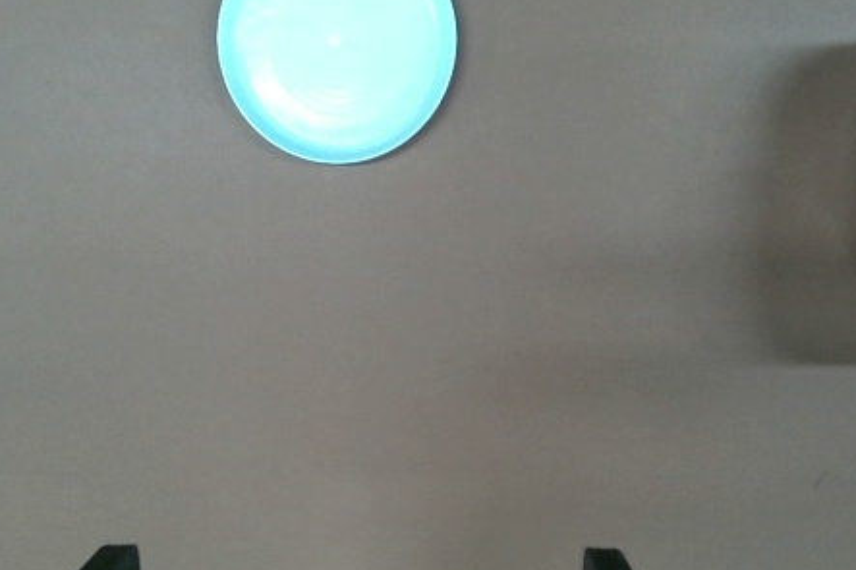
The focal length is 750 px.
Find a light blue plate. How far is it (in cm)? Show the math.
Pixel: (335, 20)
Edges: (217, 38), (455, 38)
Span in the image = 455 - 217 = 238 px
Real span ≈ 18.4 cm
Depth = focal length * real span / span in the image = 750 * 18.4 / 238 = 58.0 cm
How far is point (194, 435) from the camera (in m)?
0.657
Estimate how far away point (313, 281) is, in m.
0.628
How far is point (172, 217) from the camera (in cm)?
62.2
